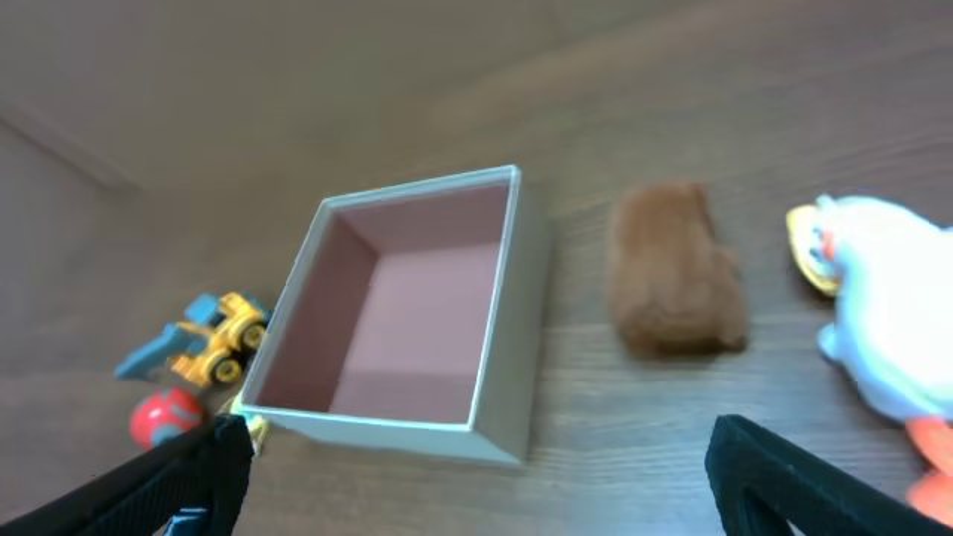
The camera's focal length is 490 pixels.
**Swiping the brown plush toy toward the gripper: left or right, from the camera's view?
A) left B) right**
A

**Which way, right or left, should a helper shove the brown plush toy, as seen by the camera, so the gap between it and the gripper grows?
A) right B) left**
A

